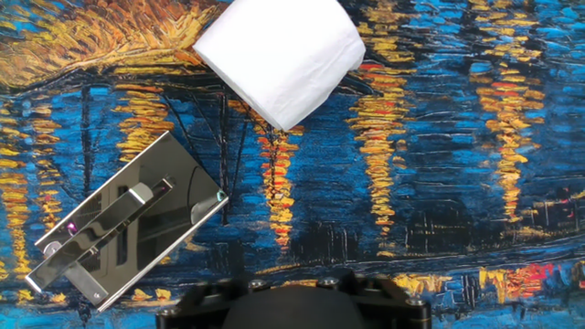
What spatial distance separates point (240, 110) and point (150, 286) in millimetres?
214

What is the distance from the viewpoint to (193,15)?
0.444 metres

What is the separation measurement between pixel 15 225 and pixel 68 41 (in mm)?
204

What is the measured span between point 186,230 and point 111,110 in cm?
15.1

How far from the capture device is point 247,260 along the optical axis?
45.0 cm

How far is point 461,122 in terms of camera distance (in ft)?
1.479

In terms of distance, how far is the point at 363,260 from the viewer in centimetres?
45.2

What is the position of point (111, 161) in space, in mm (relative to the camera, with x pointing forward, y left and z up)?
(443, 198, 10)

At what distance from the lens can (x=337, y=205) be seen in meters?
0.451

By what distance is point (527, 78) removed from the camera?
0.452 m

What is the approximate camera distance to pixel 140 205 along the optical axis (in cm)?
37.3

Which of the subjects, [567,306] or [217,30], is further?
[567,306]

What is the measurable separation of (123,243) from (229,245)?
112 mm

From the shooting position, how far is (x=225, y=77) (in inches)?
13.75

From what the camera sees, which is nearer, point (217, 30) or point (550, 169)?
point (217, 30)

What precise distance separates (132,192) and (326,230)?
20.2 cm

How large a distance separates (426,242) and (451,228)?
0.101 feet

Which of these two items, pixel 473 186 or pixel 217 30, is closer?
pixel 217 30

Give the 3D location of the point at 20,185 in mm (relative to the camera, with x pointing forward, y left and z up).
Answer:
(441, 294, -16)

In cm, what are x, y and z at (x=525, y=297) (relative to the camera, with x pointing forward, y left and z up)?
(45.4, -25.1, -13.9)

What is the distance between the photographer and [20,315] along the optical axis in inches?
17.51
